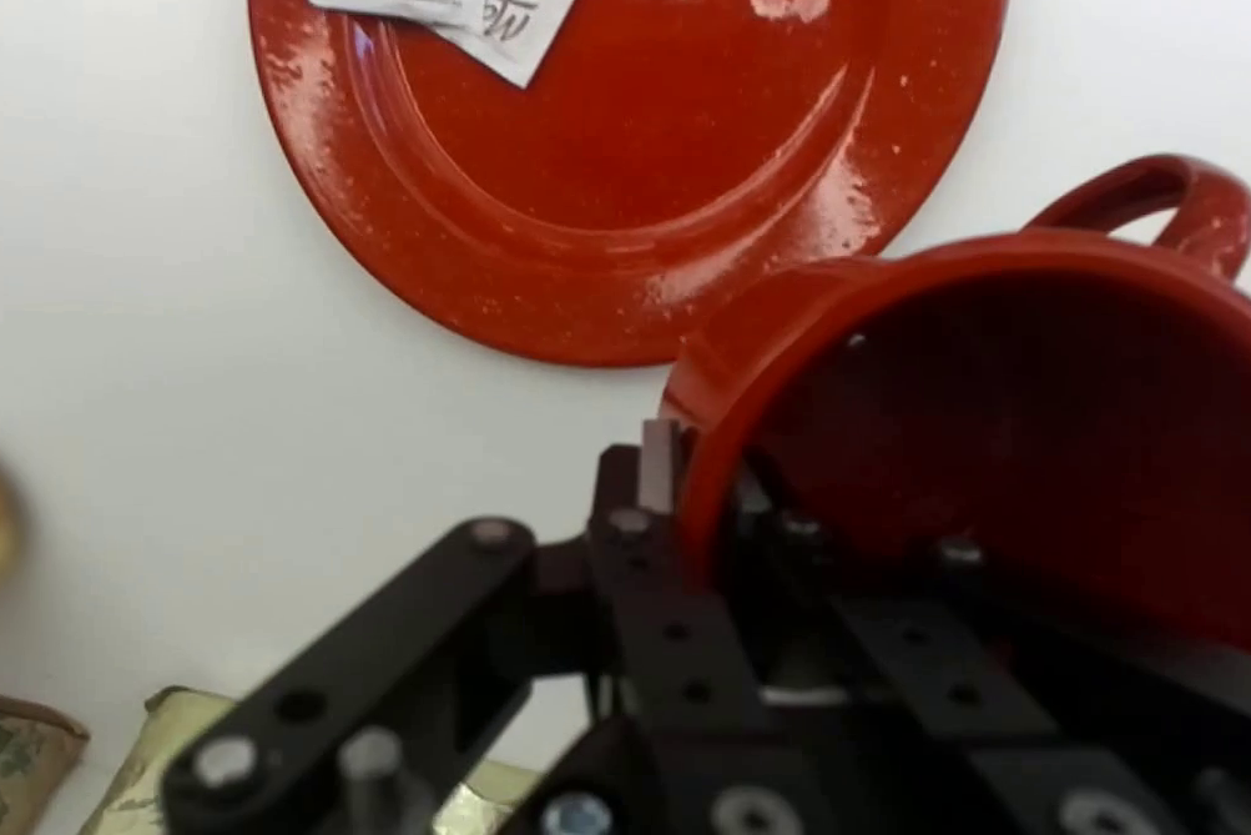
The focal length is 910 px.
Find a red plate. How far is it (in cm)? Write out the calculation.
Location: (721, 146)
Edges: (286, 151), (953, 151)
Size in the image = 953 − 286 = 667 px
Actual size ≈ 24.4 cm
Depth = focal length × actual size / size in the image = 910 × 24.4 / 667 = 33.3 cm
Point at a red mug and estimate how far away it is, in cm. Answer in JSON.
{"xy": [1020, 390], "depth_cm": 19.5}
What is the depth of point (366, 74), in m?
0.34
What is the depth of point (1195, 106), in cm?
32.8
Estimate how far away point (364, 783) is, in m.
0.09
